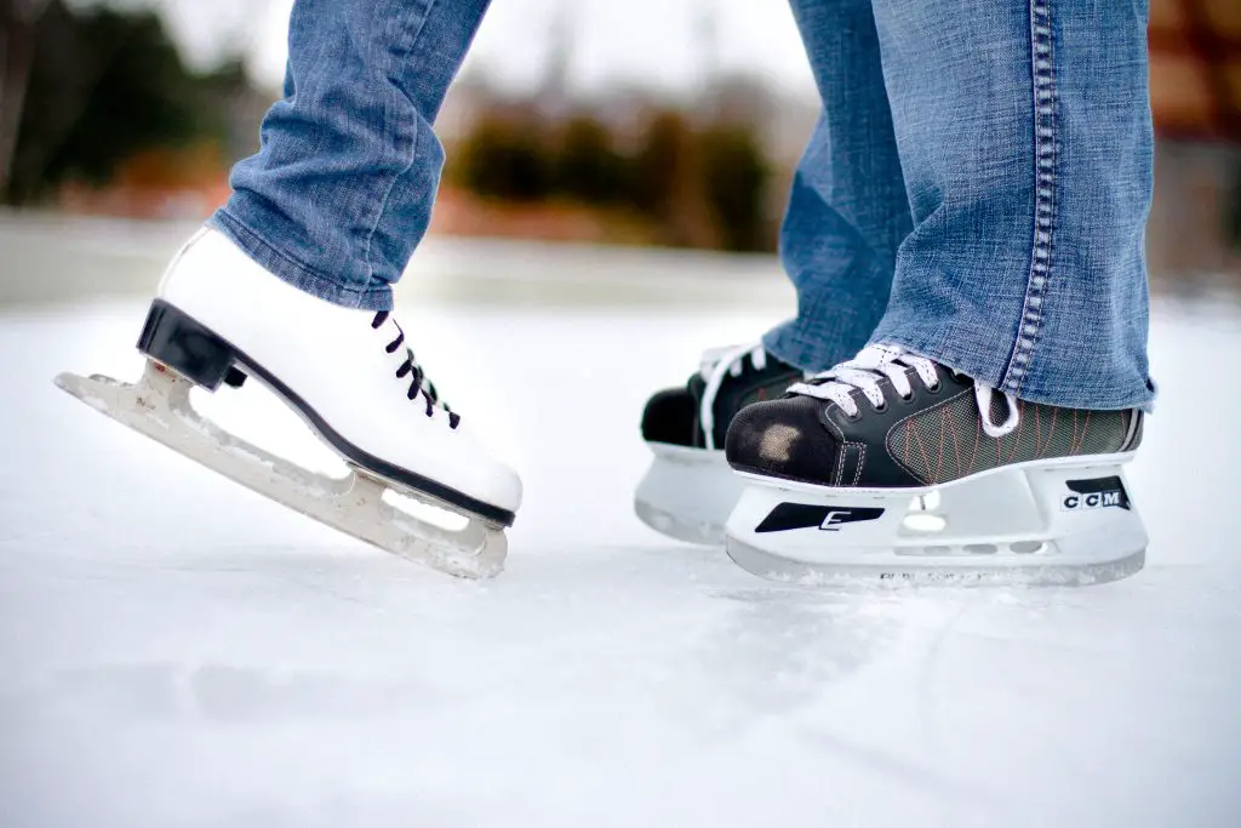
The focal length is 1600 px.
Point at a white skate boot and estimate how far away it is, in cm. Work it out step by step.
Pixel: (324, 394)
Edge pixels: (153, 308), (510, 524)
Size in pixels = √((510 − 153)² + (524 − 308)²) = 417 px
Actual size ≈ 28.4 cm
Depth = focal length × actual size / size in pixels = 1600 × 28.4 / 417 = 109.0 cm
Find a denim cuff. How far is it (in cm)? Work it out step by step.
Pixel: (295, 266)
Edge pixels: (209, 218), (390, 309)
Size in pixels = √((390 − 209)² + (309 − 218)²) = 203 px
Actual size ≈ 13.7 cm
Depth = focal length × actual size / size in pixels = 1600 × 13.7 / 203 = 108.0 cm
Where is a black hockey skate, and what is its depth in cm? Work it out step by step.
Pixel: (931, 483)
Edge pixels: (733, 468), (1128, 495)
Size in pixels = √((1128 − 733)² + (495 − 468)²) = 396 px
Actual size ≈ 27.7 cm
Depth = focal length × actual size / size in pixels = 1600 × 27.7 / 396 = 111.9 cm
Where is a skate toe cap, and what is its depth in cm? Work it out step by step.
Pixel: (783, 441)
Edge pixels: (728, 430), (836, 451)
Size in pixels = √((836 − 728)² + (451 − 430)²) = 110 px
Actual size ≈ 7.5 cm
Depth = focal length × actual size / size in pixels = 1600 × 7.5 / 110 = 109.1 cm
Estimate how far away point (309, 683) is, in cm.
88.2
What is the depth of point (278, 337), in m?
1.08
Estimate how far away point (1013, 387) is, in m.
1.12
